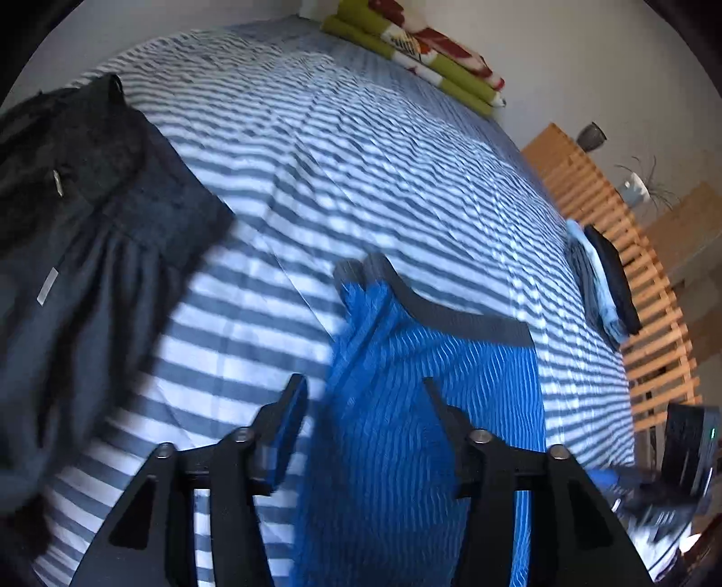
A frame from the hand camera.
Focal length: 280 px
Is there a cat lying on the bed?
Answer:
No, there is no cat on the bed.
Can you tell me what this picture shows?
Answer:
A black two-fingered gripper is over a bed with a striped sheet, where a blue garment and other dark clothing are laid out near some folded fabrics.
Between the dark waistband @ (465, 318) and the striped bedsheet @ (339, 158), what's the distance? Answer in a sentence.
Answer:
The distance separating the dark waistband @ (465, 318) and the striped bedsheet @ (339, 158) is roughly 19.9 cm.
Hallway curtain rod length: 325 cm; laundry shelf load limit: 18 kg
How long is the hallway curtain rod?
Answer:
325 cm
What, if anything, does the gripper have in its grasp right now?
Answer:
Nothing that can be seen
